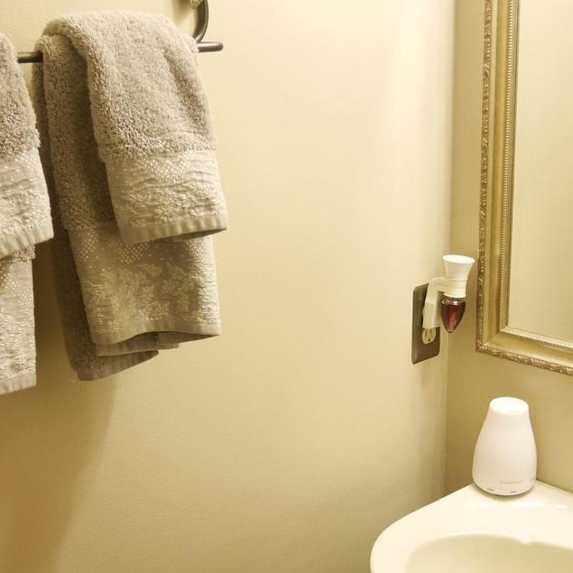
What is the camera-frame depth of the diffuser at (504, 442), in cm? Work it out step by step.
Edges: (504, 396), (504, 499)
True size parallel to the image plane ≈ 15.5 cm
Size in pixels = 499 - 396 = 103 px
Focal length ≈ 960 px
Distance from the camera = focal length × true size / size in pixels = 960 × 15.5 / 103 = 144.5 cm
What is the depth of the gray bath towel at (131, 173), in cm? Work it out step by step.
Edges: (107, 12), (146, 362)
True size parallel to the image plane ≈ 35.3 cm
Size in pixels = √((146 - 107)² + (362 - 12)²) = 352 px
Distance from the camera = focal length × true size / size in pixels = 960 × 35.3 / 352 = 96.3 cm
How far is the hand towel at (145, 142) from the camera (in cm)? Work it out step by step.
Edges: (111, 13), (154, 242)
True size parallel to the image plane ≈ 22.1 cm
Size in pixels = √((154 - 111)² + (242 - 13)²) = 233 px
Distance from the camera = focal length × true size / size in pixels = 960 × 22.1 / 233 = 91.1 cm
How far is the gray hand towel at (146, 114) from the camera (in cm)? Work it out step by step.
Edges: (113, 13), (153, 242)
True size parallel to the image plane ≈ 22.0 cm
Size in pixels = √((153 - 113)² + (242 - 13)²) = 232 px
Distance from the camera = focal length × true size / size in pixels = 960 × 22.0 / 232 = 91.0 cm
